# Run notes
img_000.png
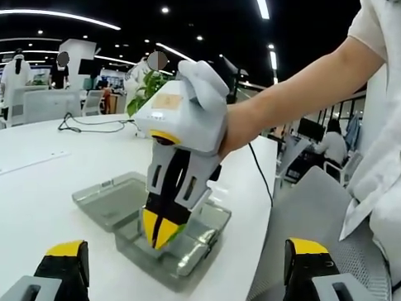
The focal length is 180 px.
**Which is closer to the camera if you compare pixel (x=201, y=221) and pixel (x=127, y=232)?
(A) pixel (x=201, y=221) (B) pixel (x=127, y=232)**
B

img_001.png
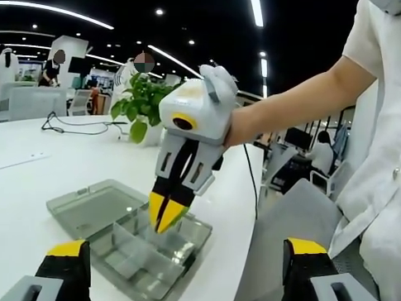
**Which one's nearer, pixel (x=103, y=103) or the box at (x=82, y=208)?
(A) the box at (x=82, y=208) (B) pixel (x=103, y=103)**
A

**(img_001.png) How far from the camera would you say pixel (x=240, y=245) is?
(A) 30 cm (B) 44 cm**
A

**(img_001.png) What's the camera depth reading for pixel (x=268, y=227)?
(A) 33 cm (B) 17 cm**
A

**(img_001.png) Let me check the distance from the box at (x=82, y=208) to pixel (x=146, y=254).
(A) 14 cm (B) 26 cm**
A

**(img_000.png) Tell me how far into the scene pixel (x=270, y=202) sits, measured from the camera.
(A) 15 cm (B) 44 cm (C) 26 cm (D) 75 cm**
B

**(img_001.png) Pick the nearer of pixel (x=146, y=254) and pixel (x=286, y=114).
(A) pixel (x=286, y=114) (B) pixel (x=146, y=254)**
B

